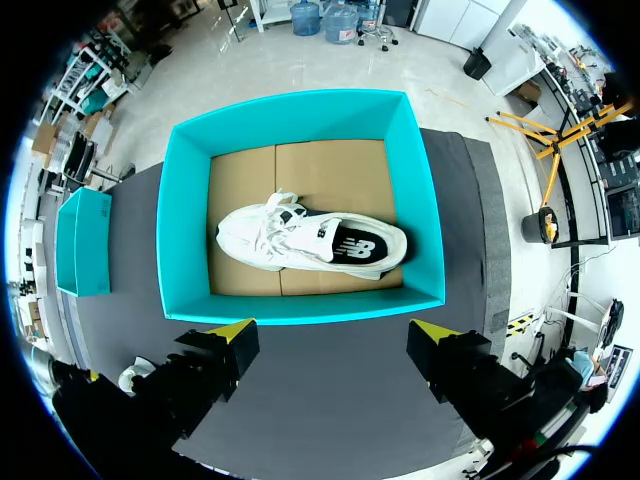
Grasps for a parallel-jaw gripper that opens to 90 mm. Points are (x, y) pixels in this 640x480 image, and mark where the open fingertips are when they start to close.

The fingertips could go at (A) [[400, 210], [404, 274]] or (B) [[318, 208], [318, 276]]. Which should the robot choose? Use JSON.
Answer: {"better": "B", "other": "slips"}

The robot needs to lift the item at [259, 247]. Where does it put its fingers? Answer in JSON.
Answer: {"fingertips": [[303, 276], [316, 208]]}

